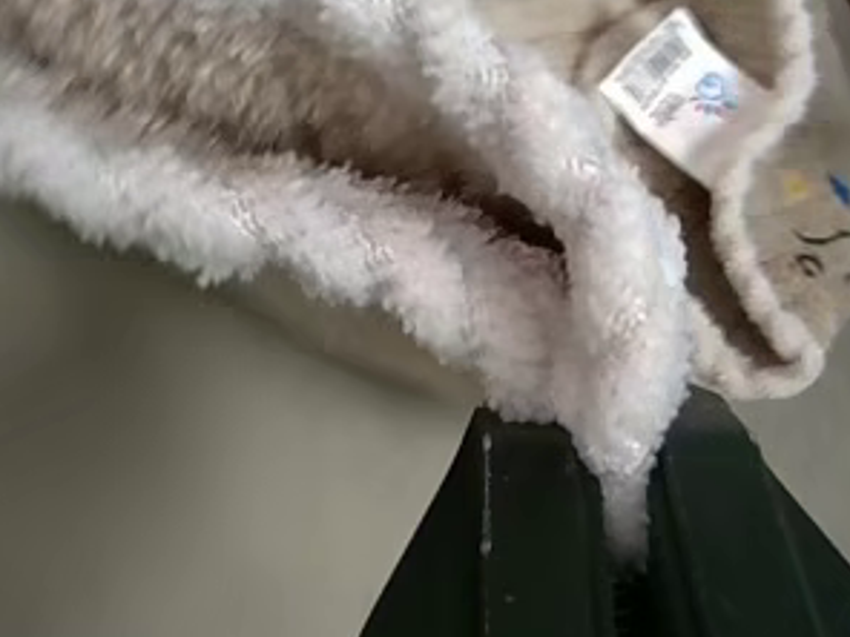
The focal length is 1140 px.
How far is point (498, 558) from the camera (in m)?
0.068
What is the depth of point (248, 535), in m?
0.160
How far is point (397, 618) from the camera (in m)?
0.067
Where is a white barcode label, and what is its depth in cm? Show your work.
Position in the image: (676, 90)
Edge pixels: (636, 46), (736, 146)
Span in pixels = √((736 - 636)² + (146 - 46)²) = 141 px
True span ≈ 3.1 cm
Distance = focal length × true span / span in pixels = 1140 × 3.1 / 141 = 25.1 cm
